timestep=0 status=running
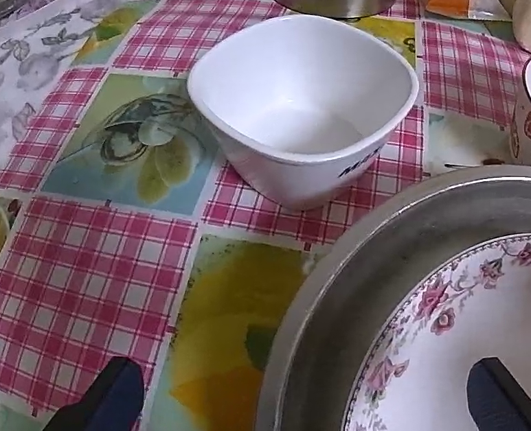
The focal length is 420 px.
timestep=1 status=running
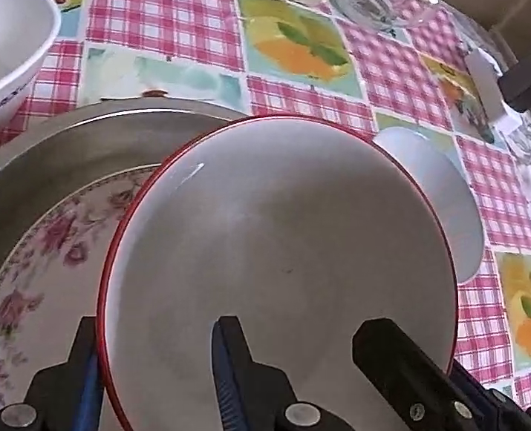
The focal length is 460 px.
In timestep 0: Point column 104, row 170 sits 0.262 m from the camera.
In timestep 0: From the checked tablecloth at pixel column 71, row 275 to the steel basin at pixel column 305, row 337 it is 0.149 m.
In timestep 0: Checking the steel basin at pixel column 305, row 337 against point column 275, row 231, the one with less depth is the steel basin at pixel column 305, row 337.
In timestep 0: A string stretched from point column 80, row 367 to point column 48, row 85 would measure 0.243 m.
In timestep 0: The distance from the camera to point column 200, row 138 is 0.271 m.
